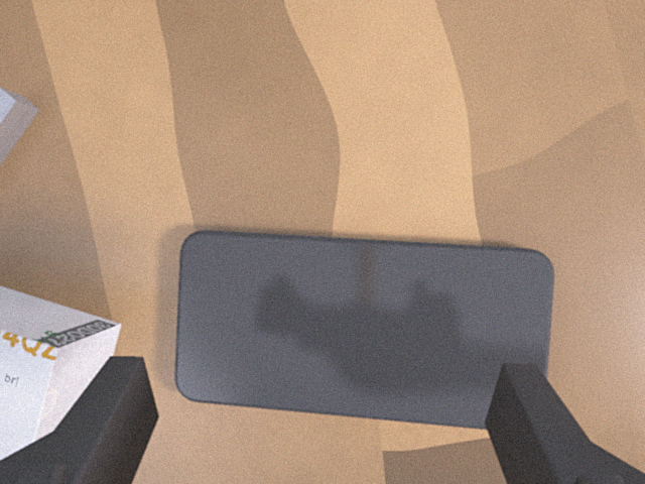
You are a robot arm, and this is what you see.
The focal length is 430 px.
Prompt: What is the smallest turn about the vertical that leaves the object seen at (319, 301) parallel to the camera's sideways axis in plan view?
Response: 3 degrees

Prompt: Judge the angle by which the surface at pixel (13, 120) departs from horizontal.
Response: 90 degrees

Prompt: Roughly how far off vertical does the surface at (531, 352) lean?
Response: 90 degrees

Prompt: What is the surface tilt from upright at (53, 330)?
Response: 0 degrees

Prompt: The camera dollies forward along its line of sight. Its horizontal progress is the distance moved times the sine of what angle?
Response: 6 degrees

